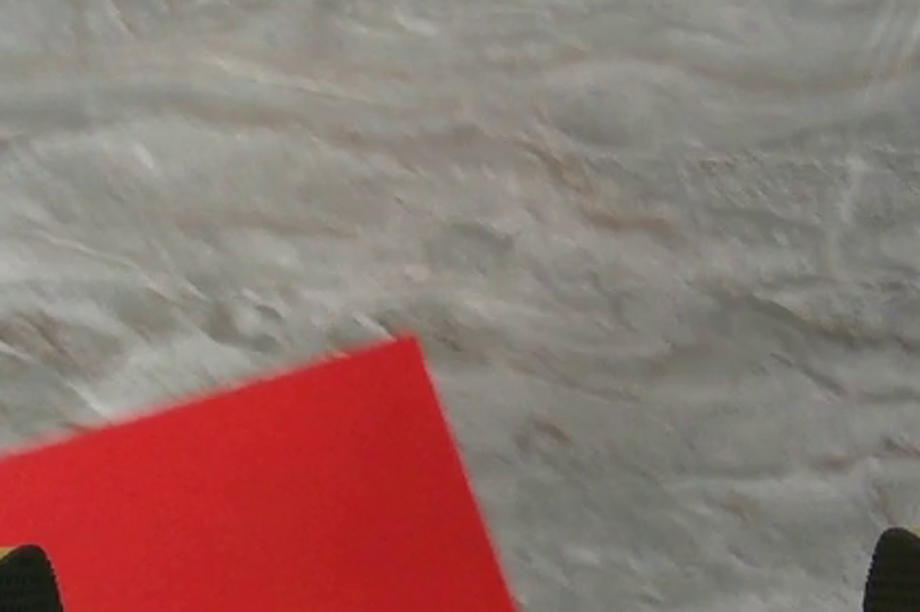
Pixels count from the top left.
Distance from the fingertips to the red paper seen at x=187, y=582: 166mm.
